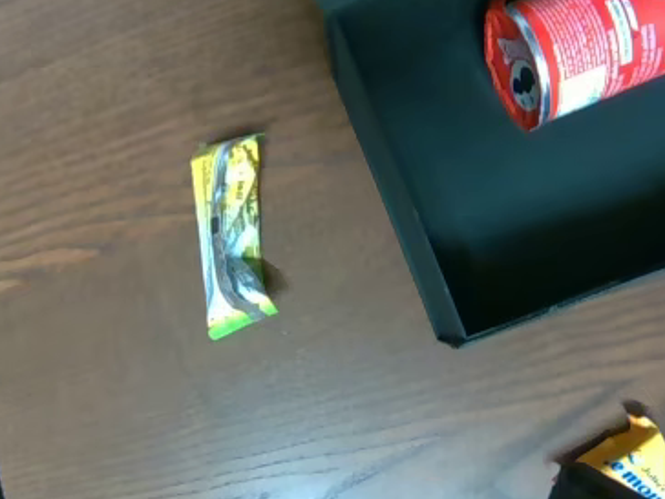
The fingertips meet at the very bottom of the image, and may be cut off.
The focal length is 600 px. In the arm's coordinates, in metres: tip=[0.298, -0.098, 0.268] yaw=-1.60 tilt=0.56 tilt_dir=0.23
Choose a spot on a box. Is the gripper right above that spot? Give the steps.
Box: pixel (543, 214)
Spot straight below the gripper: (336, 373)
Error right in the image ≈ 0.122 m
Error up in the image ≈ 0.096 m
Image right, in the arm's axes = (cos(yaw), sin(yaw)) = (cos(-1.60), sin(-1.60)) = (-0.029, -1.000)
Image up, in the arm's axes = (-sin(yaw), cos(yaw)) = (1.000, -0.029)
Move = error right × image right + error up × image up = 0.122 × (-0.029, -1.000) + 0.096 × (1.000, -0.029) = (0.092, -0.125) m
Goal = tip + move = (0.298, -0.098) + (0.092, -0.125) = (0.390, -0.223) m
Distance to move = √(0.092² + (-0.125)²) = 0.155 m
Lined up (within 0.02 m)? 0.155 ≥ 0.02, so no
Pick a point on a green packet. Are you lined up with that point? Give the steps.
Green packet: pixel (225, 161)
Spot straight below the gripper: (336, 373)
Error right in the image ≈ -0.065 m
Error up in the image ≈ 0.126 m
Image right, in the arm's axes = (cos(yaw), sin(yaw)) = (cos(-1.60), sin(-1.60)) = (-0.029, -1.000)
Image up, in the arm's axes = (-sin(yaw), cos(yaw)) = (1.000, -0.029)
Move = error right × image right + error up × image up = -0.065 × (-0.029, -1.000) + 0.126 × (1.000, -0.029) = (0.128, 0.061) m
Goal = tip + move = (0.298, -0.098) + (0.128, 0.061) = (0.426, -0.037) m
Distance to move = √(0.128² + 0.061²) = 0.142 m
Lined up (within 0.02 m)? 0.142 ≥ 0.02, so no
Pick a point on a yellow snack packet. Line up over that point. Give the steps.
Yellow snack packet: pixel (633, 456)
Spot straight below the gripper: (336, 373)
Error right in the image ≈ 0.160 m
Error up in the image ≈ -0.039 m
Image right, in the arm's axes = (cos(yaw), sin(yaw)) = (cos(-1.60), sin(-1.60)) = (-0.029, -1.000)
Image up, in the arm's axes = (-sin(yaw), cos(yaw)) = (1.000, -0.029)
Move = error right × image right + error up × image up = 0.160 × (-0.029, -1.000) + (-0.039) × (1.000, -0.029) = (-0.044, -0.159) m
Goal = tip + move = (0.298, -0.098) + (-0.044, -0.159) = (0.254, -0.257) m
Distance to move = √((-0.044)² + (-0.159)²) = 0.165 m
Lined up already (within 0.02 m)? 0.165 ≥ 0.02, so no
